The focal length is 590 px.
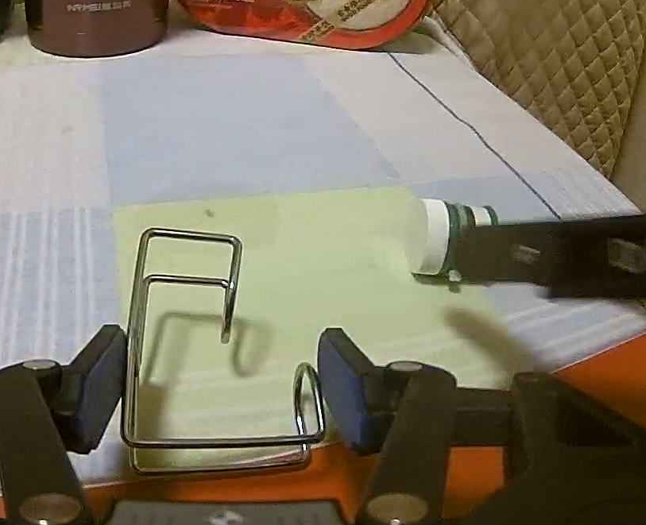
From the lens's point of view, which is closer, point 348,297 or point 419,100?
point 348,297

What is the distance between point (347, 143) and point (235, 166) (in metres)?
0.071

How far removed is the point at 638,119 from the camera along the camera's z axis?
31.29 inches

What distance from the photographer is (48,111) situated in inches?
12.27

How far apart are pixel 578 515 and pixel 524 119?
1.225ft

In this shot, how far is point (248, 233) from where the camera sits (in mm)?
256

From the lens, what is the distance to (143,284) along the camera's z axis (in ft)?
0.721

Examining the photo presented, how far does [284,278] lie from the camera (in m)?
0.238

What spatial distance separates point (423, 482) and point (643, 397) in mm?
187

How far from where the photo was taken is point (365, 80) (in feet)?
1.312

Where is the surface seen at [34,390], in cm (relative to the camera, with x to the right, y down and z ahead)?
(-4.6, 2.2, 8.8)

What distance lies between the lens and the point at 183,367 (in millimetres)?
196

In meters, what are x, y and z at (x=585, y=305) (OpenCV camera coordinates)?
(0.120, 0.022, 0.252)

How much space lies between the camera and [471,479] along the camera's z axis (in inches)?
6.94

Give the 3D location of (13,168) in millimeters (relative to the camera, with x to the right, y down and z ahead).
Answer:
(-154, -45, 265)

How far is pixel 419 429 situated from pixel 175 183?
217 mm

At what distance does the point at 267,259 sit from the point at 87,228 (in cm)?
7.9

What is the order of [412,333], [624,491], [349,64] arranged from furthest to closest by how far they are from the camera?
[349,64], [412,333], [624,491]

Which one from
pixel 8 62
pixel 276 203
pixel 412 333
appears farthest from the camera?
pixel 8 62

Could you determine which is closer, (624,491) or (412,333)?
(624,491)

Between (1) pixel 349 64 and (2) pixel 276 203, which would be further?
(1) pixel 349 64

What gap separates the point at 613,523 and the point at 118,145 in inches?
11.37

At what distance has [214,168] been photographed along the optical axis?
29.1 cm
